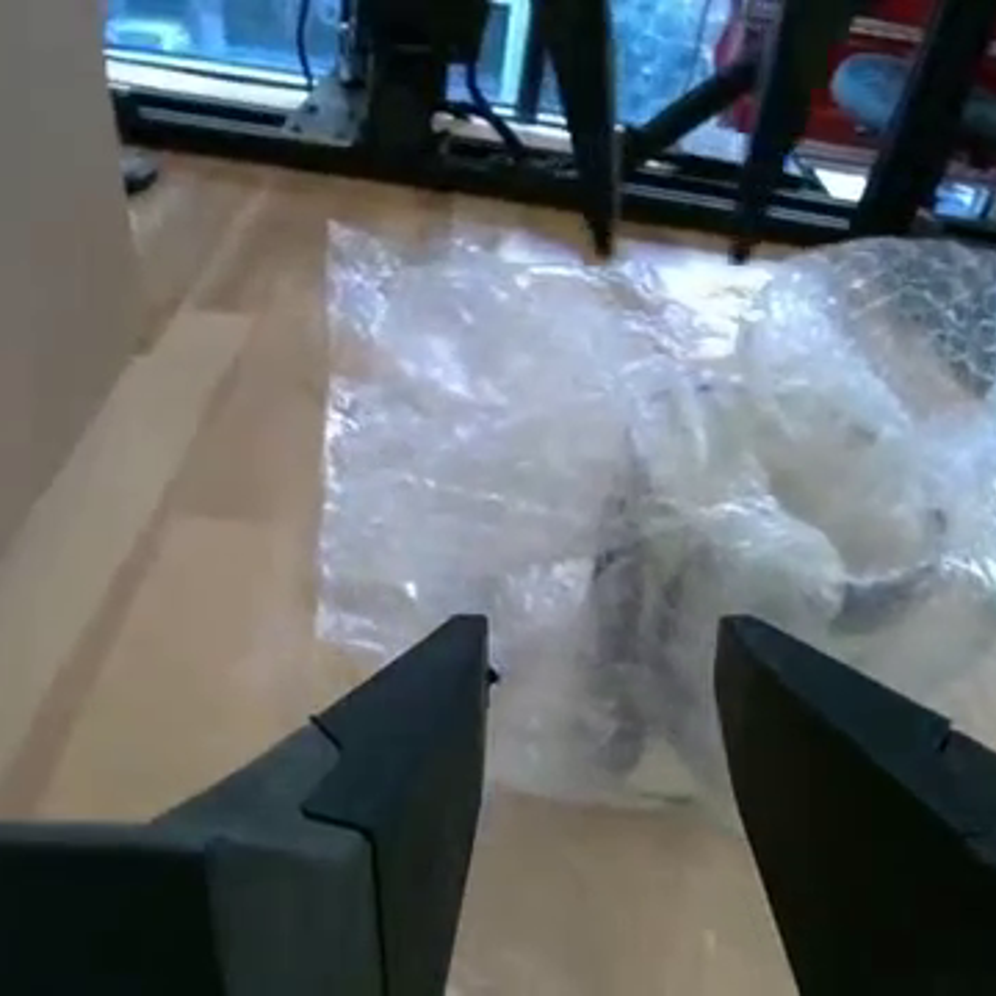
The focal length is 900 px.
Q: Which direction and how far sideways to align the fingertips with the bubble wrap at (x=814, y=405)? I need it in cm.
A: right by 6.7
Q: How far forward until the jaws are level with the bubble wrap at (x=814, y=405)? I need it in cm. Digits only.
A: 14.0
